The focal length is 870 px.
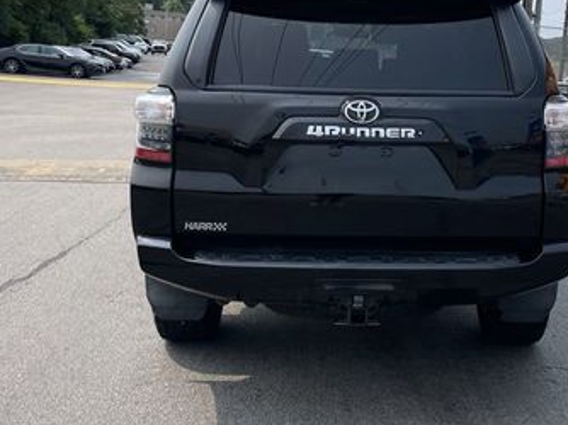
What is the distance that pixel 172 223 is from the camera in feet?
12.1

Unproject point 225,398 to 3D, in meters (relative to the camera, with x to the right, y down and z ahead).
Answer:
(-0.26, 0.85, 4.12)

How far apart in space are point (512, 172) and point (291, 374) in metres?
1.57

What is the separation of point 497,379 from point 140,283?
2643 mm

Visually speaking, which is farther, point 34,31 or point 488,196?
point 34,31

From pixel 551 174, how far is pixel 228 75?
1.44m

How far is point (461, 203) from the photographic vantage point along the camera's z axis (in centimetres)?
352

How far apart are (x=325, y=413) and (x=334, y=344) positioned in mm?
900

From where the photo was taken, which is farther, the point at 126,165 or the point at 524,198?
the point at 126,165

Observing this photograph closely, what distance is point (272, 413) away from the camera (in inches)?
155

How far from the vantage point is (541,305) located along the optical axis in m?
4.03

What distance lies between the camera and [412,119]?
351 centimetres

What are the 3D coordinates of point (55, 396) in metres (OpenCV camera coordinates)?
(-1.03, 0.83, 4.16)

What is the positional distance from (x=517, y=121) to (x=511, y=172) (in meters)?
0.22

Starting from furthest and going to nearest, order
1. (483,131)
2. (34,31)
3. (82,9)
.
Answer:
(82,9) > (34,31) > (483,131)

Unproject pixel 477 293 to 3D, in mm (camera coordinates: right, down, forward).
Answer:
(808, 339, 3595)

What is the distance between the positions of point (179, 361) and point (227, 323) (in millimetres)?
623

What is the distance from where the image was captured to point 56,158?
11.9 meters

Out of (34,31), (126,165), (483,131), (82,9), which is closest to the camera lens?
(483,131)

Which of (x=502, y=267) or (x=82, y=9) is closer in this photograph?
(x=502, y=267)

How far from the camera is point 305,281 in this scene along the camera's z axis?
11.7 feet

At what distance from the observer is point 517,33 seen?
3694 mm

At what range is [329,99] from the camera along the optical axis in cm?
357
